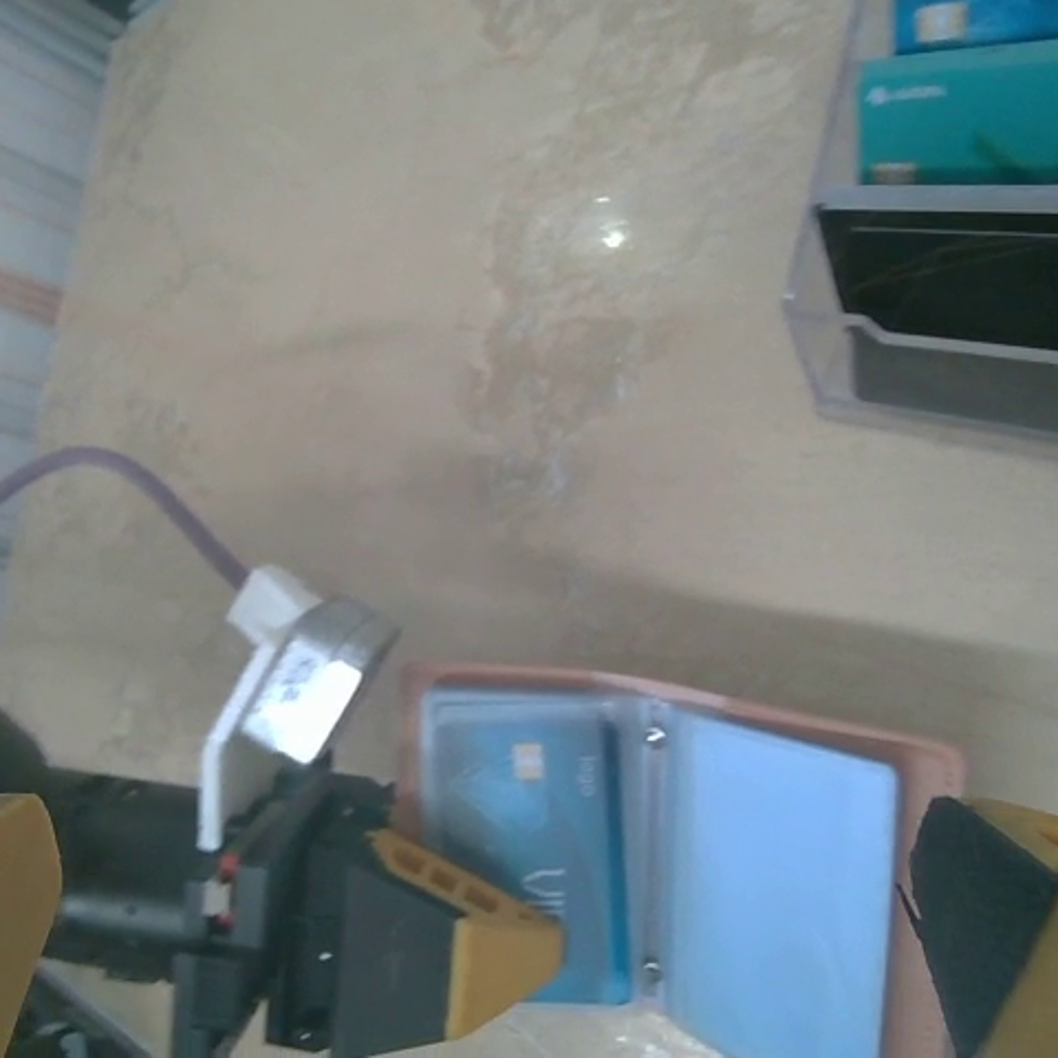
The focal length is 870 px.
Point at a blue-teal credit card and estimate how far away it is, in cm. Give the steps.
Position in the image: (521, 781)
Opposite edges: (448, 857), (622, 847)
Size in pixels = sqrt((622 - 448)^2 + (857 - 847)^2) = 174 px
Real size ≈ 5.1 cm
Distance from the camera = focal length * real size / size in pixels = 870 * 5.1 / 174 = 25.5 cm
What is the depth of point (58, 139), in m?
0.770
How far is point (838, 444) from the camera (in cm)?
27.4
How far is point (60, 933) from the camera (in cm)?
25.1
